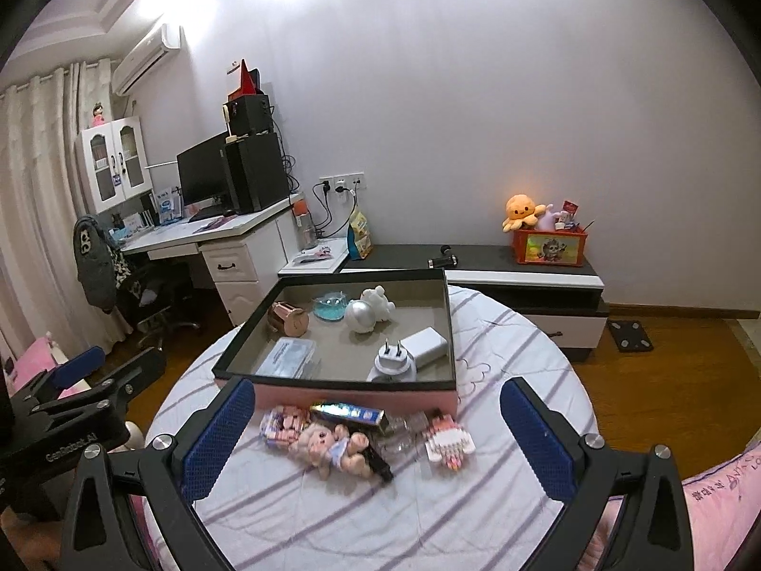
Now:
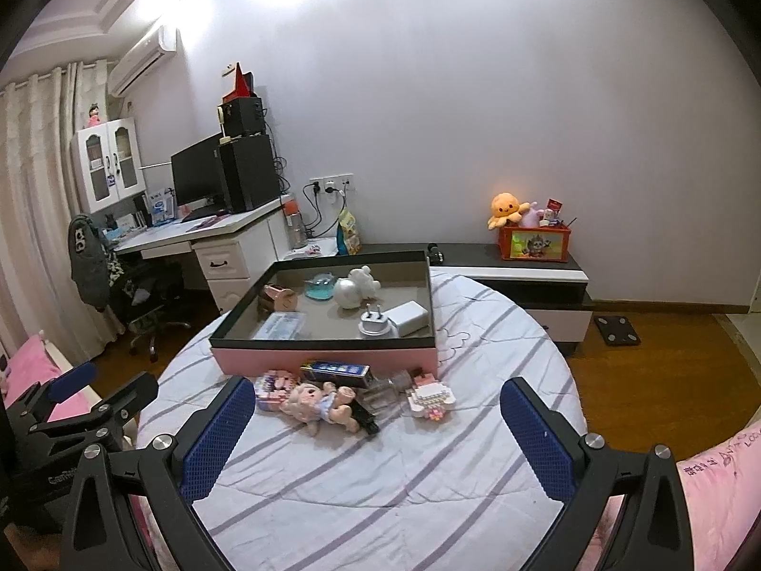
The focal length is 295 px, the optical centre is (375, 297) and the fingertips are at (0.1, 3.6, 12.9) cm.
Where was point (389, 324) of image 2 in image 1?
[407, 361]
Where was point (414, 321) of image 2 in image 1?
[432, 352]
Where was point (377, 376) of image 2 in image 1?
[393, 418]
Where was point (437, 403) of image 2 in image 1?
[456, 451]
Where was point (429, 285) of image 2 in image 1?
[447, 307]
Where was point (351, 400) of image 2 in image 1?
[365, 448]
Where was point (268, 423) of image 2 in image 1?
[277, 466]
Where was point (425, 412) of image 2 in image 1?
[443, 460]
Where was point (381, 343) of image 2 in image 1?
[398, 386]
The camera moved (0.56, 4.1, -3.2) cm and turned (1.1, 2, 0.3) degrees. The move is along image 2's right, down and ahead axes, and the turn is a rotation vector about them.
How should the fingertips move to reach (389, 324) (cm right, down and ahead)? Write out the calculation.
Match in image 1: (407, 361)
Lens distortion: small
Without the rotation = (407, 361) rotated by (-1.1, -2, -0.3) degrees = (397, 367)
Shift in y = 367 - 324 = 43 px
Pixels from centre = 367 - 297 = 70 px
Depth = (focal length · move down - pixels from centre · move ahead) / shift = (295 · 4.1 - 70 · (-3.2)) / 43 = (1209.5 - (-224)) / 43 = 1433.5 / 43 = 33.3 cm
Right of the camera = (x - centre x) · depth / focal length = (389 - 375) · 33.3 / 295 = 1.6 cm
Down from the camera = (y - centre y) · depth / focal length = (324 - 297) · 33.3 / 295 = 3.0 cm
From the fingertips = (right, down, depth) - fingertips = (1.6, 3.0, 33.3) - (0.1, 3.6, 12.9) = (1.5, -0.6, 20.4) cm
If I closed now, would that point be between the fingertips? no
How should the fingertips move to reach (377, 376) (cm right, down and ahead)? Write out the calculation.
Match in image 1: (393, 418)
Lens distortion: too large to triangulate
Estimated depth ≈ 30.5 cm
Right of the camera ≈ 0.2 cm
Down from the camera ≈ 8.4 cm
From the fingertips = (right, down, depth) - fingertips = (0.2, 8.4, 30.5) - (0.1, 3.6, 12.9) = (0.1, 4.8, 17.6) cm
If I closed now, would that point be between the fingertips? no
